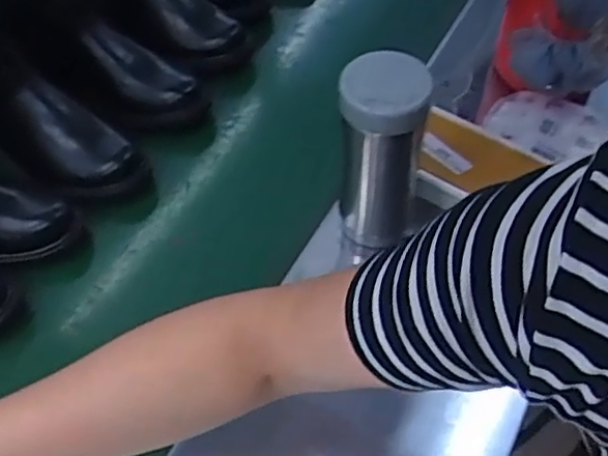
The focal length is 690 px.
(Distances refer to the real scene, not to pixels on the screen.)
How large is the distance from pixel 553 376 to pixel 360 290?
0.366ft

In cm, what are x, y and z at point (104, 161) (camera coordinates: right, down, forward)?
(-20.2, -6.8, 70.2)

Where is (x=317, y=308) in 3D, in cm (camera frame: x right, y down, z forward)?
(0.9, 5.1, 43.3)

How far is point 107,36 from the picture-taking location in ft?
2.393

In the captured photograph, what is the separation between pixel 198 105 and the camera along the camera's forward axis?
76.4 cm

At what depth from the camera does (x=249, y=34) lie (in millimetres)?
813

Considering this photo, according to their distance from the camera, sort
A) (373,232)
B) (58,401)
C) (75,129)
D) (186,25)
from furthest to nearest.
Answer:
1. (186,25)
2. (75,129)
3. (373,232)
4. (58,401)

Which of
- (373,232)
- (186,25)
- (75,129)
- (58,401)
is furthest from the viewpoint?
(186,25)

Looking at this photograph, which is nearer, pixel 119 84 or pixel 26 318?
pixel 26 318

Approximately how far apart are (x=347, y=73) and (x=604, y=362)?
33.5 cm

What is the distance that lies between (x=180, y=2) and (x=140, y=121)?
159mm

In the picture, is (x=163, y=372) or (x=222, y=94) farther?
(x=222, y=94)

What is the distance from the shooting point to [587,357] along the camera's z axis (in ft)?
0.809

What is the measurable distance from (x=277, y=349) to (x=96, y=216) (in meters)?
0.328

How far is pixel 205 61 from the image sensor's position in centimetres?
78.8

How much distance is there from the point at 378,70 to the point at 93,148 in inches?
12.85

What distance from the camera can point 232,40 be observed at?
2.623 ft

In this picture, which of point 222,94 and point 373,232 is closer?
point 373,232

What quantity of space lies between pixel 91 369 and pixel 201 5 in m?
0.513

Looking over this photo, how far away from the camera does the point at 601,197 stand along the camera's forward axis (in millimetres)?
247

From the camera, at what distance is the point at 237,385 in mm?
438

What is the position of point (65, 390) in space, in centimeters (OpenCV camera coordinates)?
(-14.4, 9.8, 42.1)

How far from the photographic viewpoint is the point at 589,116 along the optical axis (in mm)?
720
